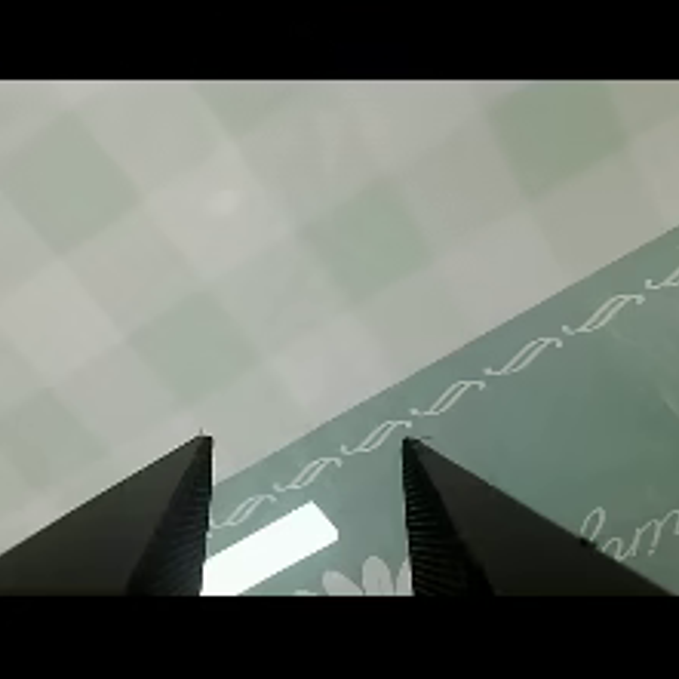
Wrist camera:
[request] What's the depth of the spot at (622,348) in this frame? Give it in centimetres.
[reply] 30.7 cm
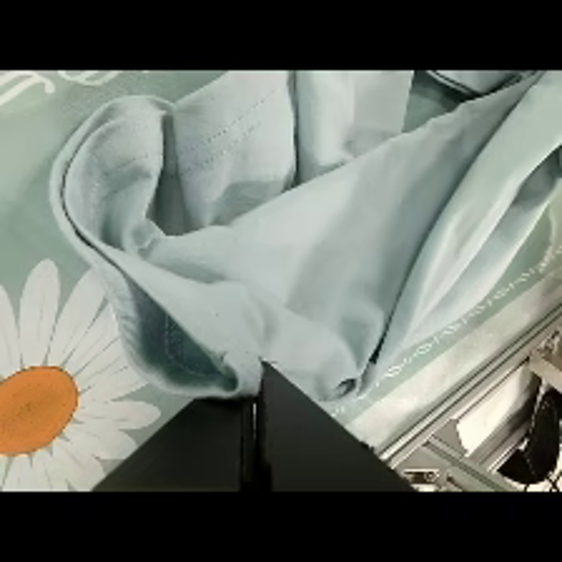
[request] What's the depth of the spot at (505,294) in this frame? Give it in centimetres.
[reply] 50.2 cm
